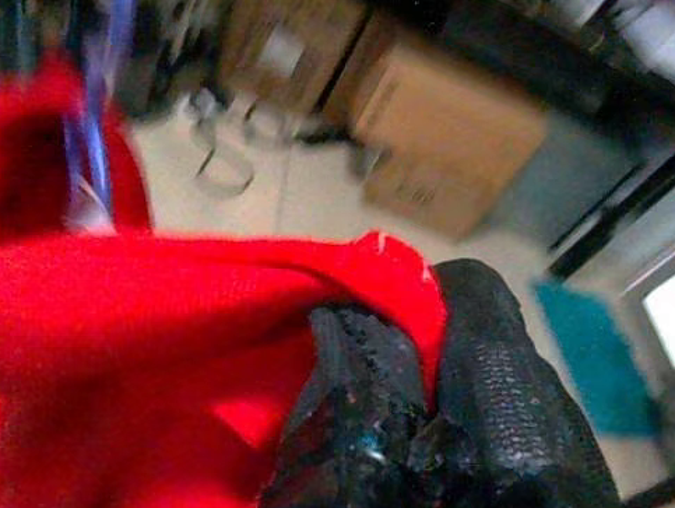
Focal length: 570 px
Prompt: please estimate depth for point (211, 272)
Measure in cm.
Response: Around 7.8cm.

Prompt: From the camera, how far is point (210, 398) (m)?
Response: Roughly 0.106m.

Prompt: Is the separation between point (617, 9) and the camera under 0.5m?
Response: no

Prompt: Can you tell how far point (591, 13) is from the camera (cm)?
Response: I'd say 115.5cm.

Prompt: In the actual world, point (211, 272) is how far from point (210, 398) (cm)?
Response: It comes to 3.8cm.

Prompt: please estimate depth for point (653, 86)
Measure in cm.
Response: It's about 115.2cm away.

